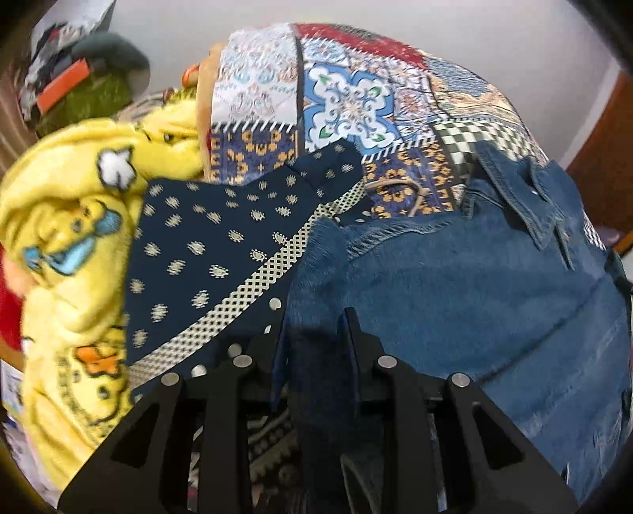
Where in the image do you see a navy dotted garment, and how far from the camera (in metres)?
[205,245], 0.153 metres

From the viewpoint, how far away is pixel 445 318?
12.4 centimetres

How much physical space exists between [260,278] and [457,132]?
0.28 m

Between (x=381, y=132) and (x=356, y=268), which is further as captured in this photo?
(x=381, y=132)

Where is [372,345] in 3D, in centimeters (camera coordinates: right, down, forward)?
(2.2, 3.6, 8.9)

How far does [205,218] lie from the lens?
0.16m

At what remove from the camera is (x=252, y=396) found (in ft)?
0.22

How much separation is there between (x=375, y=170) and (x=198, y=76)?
248 millimetres

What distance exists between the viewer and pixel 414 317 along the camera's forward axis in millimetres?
127

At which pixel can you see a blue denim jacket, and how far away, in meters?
(455, 285), 0.135 meters

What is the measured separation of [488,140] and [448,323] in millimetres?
242

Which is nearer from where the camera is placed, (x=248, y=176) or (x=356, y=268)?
(x=356, y=268)

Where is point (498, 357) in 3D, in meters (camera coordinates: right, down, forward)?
(0.107, 0.061, 0.104)

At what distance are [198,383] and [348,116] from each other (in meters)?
0.30

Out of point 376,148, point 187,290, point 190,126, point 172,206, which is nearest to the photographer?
point 187,290

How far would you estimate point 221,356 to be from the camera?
0.406 ft

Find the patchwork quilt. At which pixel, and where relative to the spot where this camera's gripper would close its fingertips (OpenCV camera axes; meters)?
[348, 103], offset (0.040, -0.225, 0.130)

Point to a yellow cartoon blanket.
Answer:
(67, 222)

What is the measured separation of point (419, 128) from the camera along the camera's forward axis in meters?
0.26

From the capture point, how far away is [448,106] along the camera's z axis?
0.925 feet

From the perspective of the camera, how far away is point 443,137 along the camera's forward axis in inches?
9.33
